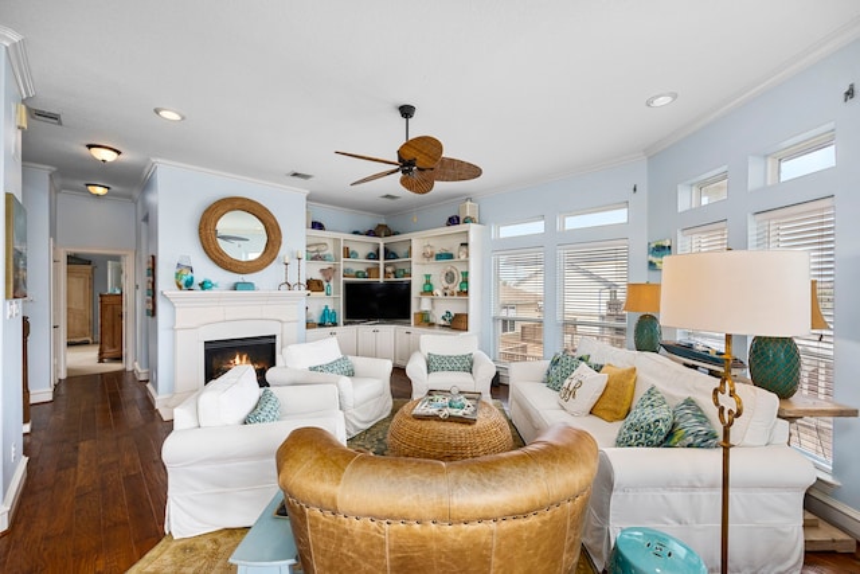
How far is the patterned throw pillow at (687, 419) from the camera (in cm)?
192.9
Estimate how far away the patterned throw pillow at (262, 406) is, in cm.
237.9
